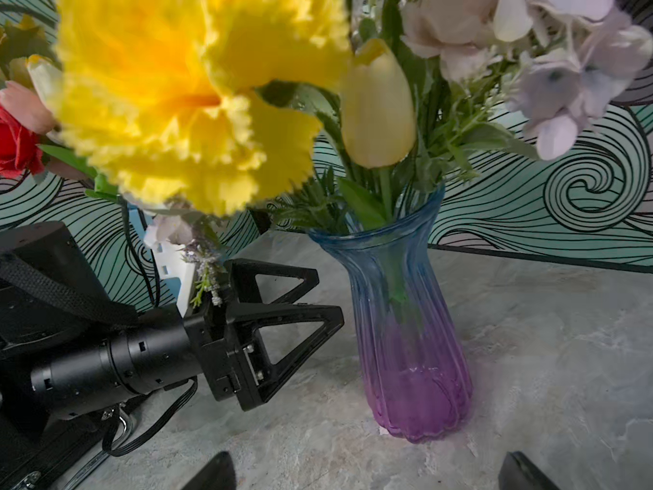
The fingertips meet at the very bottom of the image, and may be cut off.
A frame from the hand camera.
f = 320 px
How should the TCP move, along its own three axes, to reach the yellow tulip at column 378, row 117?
5 mm right, 86 mm up, 89 mm forward.
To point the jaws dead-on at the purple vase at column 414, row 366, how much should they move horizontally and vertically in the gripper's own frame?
41 mm right, 87 mm down.
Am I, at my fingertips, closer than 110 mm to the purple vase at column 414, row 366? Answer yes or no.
No.
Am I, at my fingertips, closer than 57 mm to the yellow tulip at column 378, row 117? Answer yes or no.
No.
